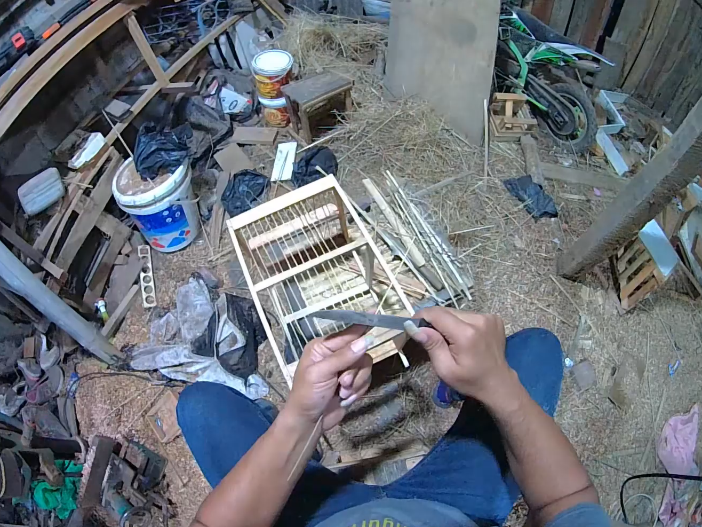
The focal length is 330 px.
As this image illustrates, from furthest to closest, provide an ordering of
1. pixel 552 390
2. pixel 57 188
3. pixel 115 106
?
pixel 115 106
pixel 57 188
pixel 552 390

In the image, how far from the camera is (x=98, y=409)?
784 millimetres

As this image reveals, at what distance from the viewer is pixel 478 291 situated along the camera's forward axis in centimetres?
108.7

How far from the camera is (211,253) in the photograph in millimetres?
1207

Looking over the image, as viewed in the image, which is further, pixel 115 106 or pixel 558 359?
pixel 115 106

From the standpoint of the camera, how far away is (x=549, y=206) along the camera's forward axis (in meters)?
1.155

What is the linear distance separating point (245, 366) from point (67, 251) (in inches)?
30.71

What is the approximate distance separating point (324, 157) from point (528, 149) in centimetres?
96.1

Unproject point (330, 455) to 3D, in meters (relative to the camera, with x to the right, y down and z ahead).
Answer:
(-0.052, 0.569, 0.856)

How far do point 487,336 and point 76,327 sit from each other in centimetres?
113.4

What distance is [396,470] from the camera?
609mm

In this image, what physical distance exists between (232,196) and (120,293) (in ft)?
2.075

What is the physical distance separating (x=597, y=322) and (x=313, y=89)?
1.452m

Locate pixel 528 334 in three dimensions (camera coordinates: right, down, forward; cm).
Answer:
(30.7, 12.0, 49.7)

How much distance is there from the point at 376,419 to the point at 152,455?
27.70 inches

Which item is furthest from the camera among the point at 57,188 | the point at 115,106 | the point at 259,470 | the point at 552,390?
the point at 115,106

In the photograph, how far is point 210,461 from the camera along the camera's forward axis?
1.485 feet

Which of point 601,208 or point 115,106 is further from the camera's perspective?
point 601,208

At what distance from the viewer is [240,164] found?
1.359 metres

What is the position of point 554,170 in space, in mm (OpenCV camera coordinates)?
(972, -440, 1300)

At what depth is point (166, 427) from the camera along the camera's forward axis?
0.849 meters

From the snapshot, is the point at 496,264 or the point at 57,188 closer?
the point at 57,188

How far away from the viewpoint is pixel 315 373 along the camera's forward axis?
0.321 m
